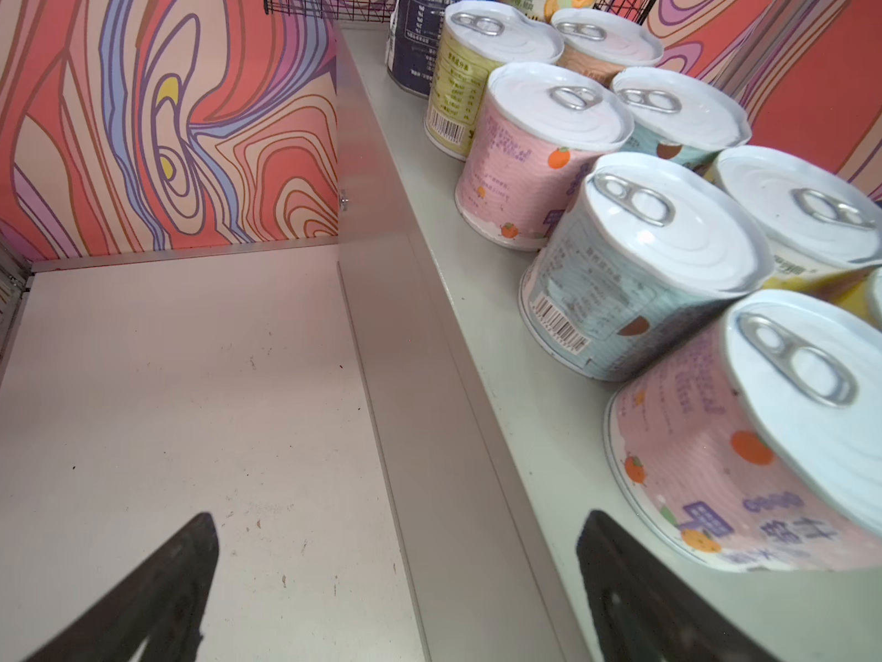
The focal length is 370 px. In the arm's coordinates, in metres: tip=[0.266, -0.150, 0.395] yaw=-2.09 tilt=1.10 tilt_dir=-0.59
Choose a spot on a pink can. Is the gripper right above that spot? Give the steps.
Pink can: pixel (780, 447)
Going straight down, the gripper lands at: (342, 598)
Error right in the picture ≈ 0.098 m
Error up in the picture ≈ 0.017 m
Picture right, in the arm's axes = (cos(yaw), sin(yaw)) = (cos(-2.09), sin(-2.09)) = (-0.496, -0.868)
Picture up, in the arm's axes = (-sin(yaw), cos(yaw)) = (0.868, -0.496)
Move = error right × picture right + error up × picture up = 0.098 × (-0.496, -0.868) + 0.017 × (0.868, -0.496) = (-0.034, -0.093) m
Goal = tip + move = (0.266, -0.150) + (-0.034, -0.093) = (0.232, -0.243) m
Distance to move = √((-0.034)² + (-0.093)²) = 0.099 m
Lined up (within 0.02 m)? 0.099 ≥ 0.02, so no
